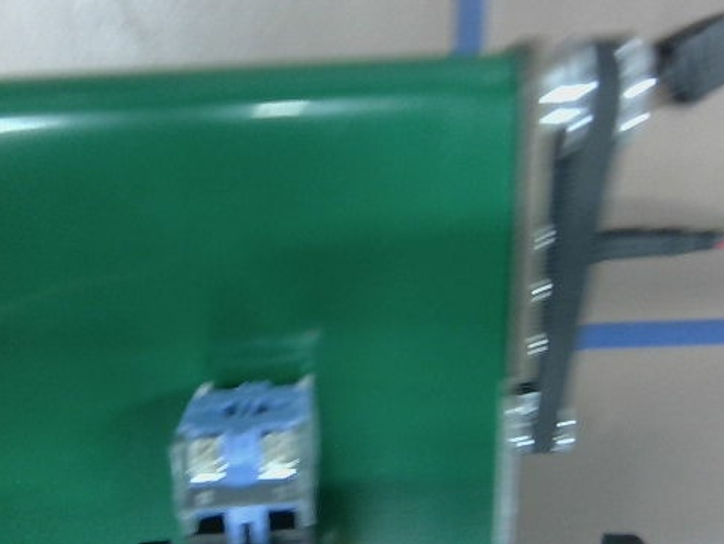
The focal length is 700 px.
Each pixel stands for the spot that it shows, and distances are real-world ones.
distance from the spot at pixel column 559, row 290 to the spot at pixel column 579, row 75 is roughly 5.6 cm
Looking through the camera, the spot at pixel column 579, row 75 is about 16.6 cm away.
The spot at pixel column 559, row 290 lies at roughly 19.0 cm from the camera.
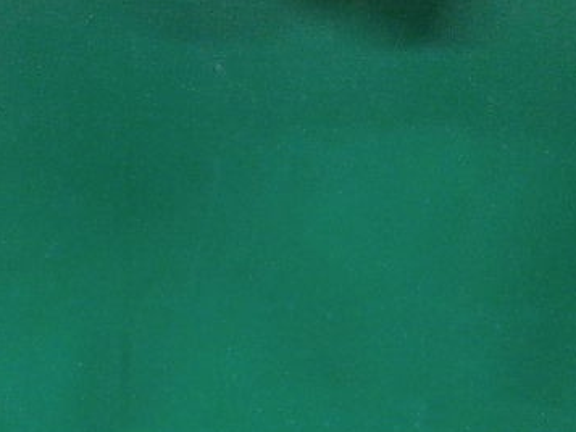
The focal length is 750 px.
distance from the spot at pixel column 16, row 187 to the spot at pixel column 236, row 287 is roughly 5.1 cm
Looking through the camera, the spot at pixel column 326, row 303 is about 16.4 cm away.
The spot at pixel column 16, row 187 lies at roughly 15.4 cm from the camera.
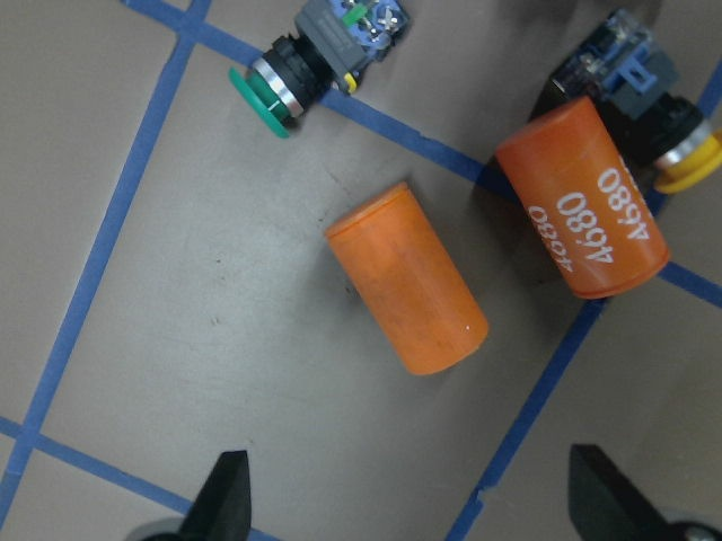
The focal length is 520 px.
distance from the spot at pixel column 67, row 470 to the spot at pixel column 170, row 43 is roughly 23.8 cm
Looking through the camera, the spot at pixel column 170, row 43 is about 24.9 cm away.
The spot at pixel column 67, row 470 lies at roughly 29.4 cm from the camera.
